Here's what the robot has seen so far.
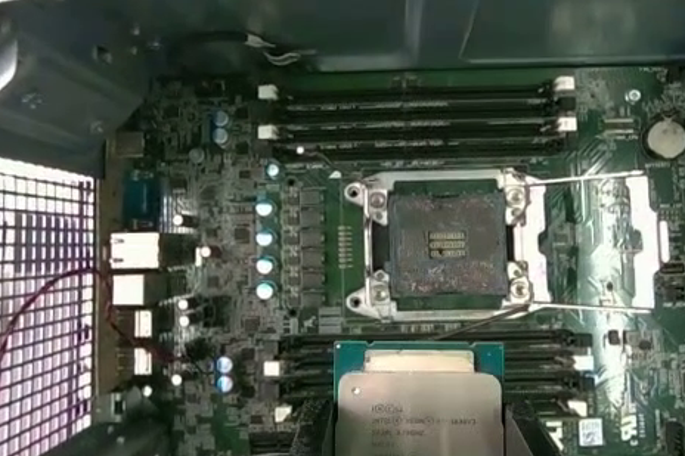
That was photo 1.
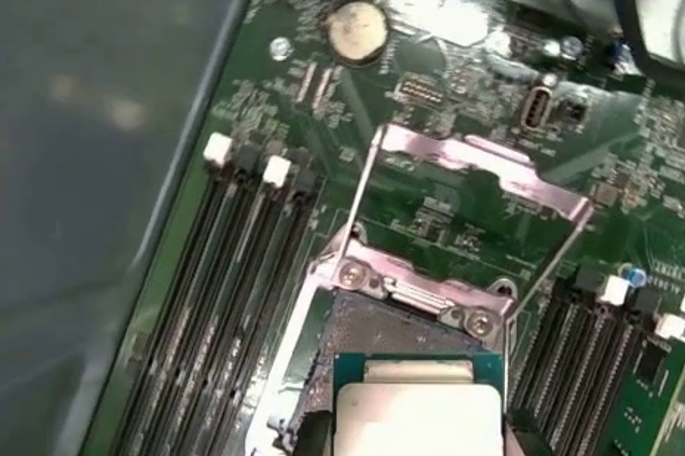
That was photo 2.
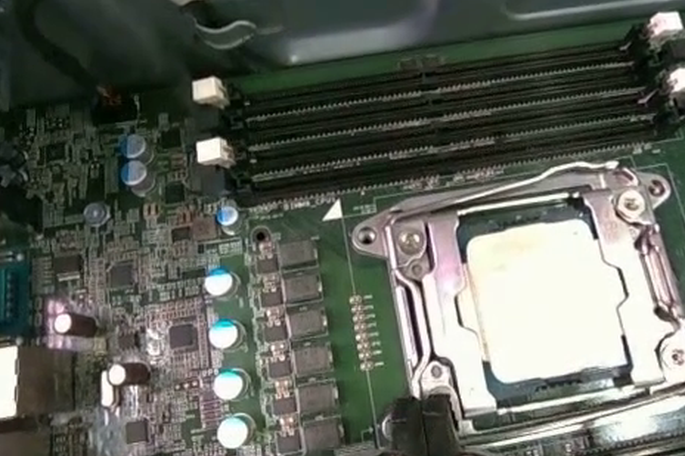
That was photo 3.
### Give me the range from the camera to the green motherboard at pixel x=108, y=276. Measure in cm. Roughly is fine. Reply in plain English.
It's 18 cm away.

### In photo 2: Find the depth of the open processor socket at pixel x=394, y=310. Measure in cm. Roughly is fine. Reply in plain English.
Maybe 20 cm.

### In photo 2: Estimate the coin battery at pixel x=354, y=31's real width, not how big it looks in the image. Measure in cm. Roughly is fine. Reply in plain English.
2 cm wide.

